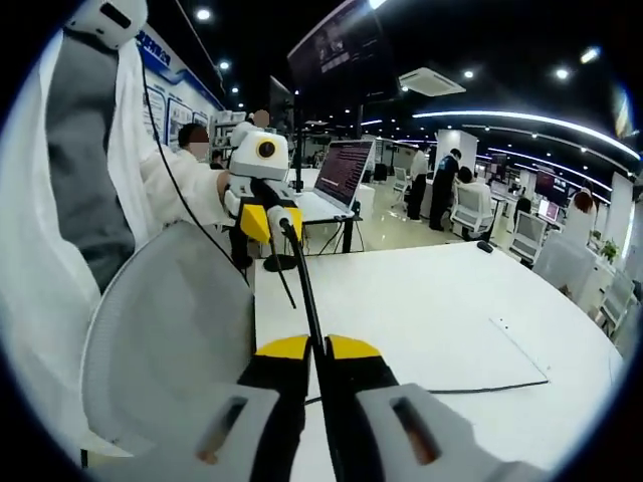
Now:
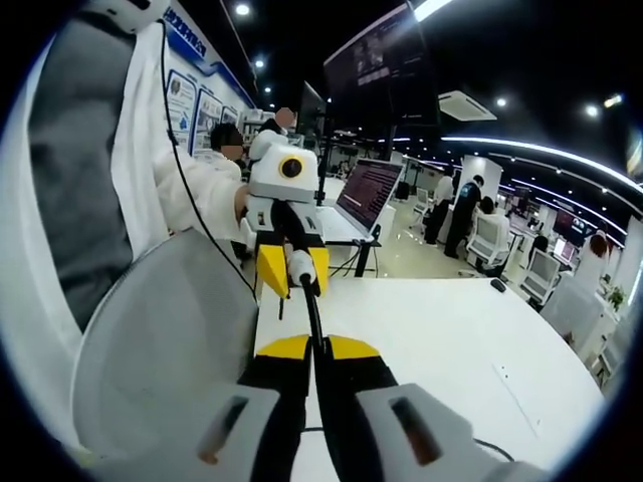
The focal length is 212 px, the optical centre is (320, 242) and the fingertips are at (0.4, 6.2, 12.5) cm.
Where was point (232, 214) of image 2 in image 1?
[216, 196]
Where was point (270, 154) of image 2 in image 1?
[247, 139]
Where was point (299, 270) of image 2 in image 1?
[278, 216]
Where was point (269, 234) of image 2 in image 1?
[251, 199]
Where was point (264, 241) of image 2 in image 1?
[247, 202]
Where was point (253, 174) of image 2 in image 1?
[233, 157]
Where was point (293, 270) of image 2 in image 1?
[273, 217]
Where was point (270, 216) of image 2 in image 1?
[250, 188]
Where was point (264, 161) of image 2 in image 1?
[242, 145]
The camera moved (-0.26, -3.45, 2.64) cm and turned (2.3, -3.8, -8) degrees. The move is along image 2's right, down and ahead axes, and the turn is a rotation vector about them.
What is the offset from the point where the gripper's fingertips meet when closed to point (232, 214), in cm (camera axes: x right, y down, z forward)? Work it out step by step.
Same point in image 1: (216, 196)
Lens distortion: too large to triangulate
Depth by eye ≈ 28.9 cm
Right of the camera ≈ -12.8 cm
Down from the camera ≈ -4.1 cm
From the fingertips = (right, down, depth) - fingertips = (-12.8, -4.1, 28.9) - (0.4, 6.2, 12.5) = (-13.2, -10.3, 16.4) cm
Would closing now pinch that exact spot? no
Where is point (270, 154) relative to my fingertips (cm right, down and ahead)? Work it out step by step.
Same point in image 1: (247, 139)
Lens distortion: too large to triangulate
Depth by eye ≈ 21.4 cm
Right of the camera ≈ -5.4 cm
Down from the camera ≈ -9.7 cm
From the fingertips = (right, down, depth) - fingertips = (-5.4, -9.7, 21.4) - (0.4, 6.2, 12.5) = (-5.8, -15.9, 8.9) cm
Would closing now pinch that exact spot? no
